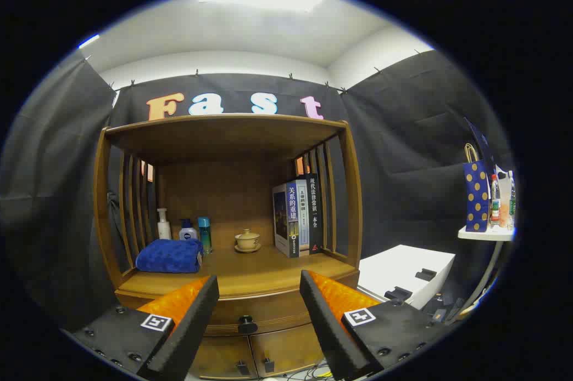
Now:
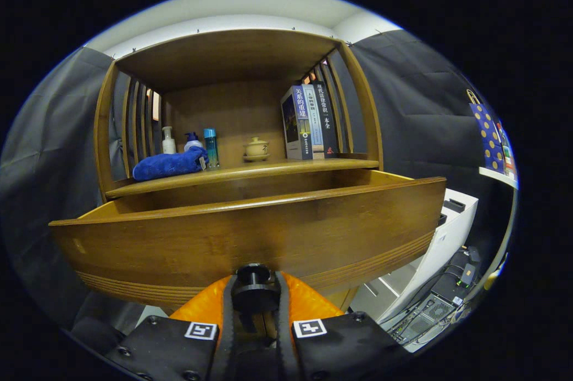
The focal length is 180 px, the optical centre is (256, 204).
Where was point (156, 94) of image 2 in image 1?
[150, 166]
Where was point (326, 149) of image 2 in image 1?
[311, 247]
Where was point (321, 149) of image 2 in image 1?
[306, 248]
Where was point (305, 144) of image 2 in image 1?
[293, 245]
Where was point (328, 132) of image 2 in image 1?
[315, 230]
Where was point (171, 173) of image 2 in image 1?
[173, 271]
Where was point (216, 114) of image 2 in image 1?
[209, 194]
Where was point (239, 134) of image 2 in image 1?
[231, 221]
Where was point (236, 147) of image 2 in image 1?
[228, 234]
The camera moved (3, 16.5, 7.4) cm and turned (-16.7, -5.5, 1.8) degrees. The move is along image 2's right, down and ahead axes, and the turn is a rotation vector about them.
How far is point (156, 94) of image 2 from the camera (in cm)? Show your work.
In image 1: (150, 166)
Lens distortion: too large to triangulate
Estimated depth: about 49.0 cm
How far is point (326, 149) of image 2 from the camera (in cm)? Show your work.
In image 1: (311, 247)
Lens distortion: too large to triangulate
Estimated depth: about 45.3 cm
